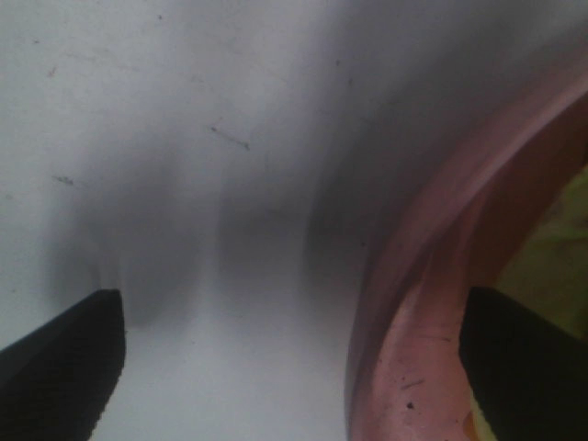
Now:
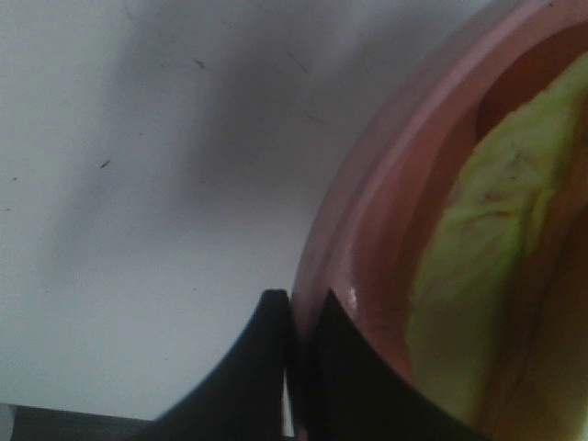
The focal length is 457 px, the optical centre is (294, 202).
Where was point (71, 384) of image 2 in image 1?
out of view
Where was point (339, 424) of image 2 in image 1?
on the gripper
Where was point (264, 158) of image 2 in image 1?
[203, 290]
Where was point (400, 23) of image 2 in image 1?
[398, 27]
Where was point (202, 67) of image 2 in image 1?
[56, 193]
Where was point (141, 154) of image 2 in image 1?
[16, 323]
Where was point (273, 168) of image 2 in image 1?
[223, 300]
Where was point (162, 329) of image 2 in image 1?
out of view
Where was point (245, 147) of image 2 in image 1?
[168, 282]
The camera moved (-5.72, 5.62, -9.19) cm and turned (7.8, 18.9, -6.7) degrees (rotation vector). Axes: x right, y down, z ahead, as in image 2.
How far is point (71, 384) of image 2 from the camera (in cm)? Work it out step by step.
In image 1: out of view, so can't triangulate
Depth ~ 20.3 cm
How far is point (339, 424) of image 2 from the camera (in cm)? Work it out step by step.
In image 1: it moves with the camera, so can't triangulate
Depth ~ 6.2 cm
